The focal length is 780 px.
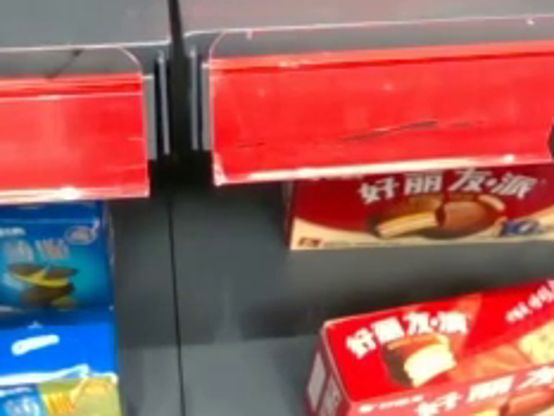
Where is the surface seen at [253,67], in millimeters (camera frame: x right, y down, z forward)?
(-8, -43, 233)

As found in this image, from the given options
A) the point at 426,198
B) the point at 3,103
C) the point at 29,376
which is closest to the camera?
the point at 3,103

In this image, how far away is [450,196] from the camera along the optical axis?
0.630 m

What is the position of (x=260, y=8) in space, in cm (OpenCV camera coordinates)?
(-0.6, -6.3, 24.0)

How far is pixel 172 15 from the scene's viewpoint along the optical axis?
24.1cm

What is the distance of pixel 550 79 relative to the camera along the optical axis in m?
0.250

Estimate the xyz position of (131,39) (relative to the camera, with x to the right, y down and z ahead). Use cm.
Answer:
(-4.4, -5.2, 23.1)

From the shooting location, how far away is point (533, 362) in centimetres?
51.8

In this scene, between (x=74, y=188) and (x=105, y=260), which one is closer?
(x=74, y=188)

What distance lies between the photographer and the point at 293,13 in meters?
0.239

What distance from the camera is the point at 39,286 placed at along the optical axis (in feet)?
1.860

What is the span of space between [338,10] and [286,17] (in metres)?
0.017

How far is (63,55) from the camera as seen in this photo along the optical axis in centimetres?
22.7

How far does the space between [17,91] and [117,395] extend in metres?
0.314

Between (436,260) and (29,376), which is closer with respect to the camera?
(29,376)

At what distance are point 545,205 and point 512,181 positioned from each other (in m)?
0.054

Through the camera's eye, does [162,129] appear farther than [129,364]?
No

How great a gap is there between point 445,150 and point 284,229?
43.2 centimetres

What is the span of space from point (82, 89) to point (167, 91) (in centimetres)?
2.7

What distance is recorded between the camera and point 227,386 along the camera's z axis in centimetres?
61.2

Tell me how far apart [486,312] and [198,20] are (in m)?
0.354

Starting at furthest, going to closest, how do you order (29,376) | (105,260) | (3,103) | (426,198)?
(426,198), (105,260), (29,376), (3,103)

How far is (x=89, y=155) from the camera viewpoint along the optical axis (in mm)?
239
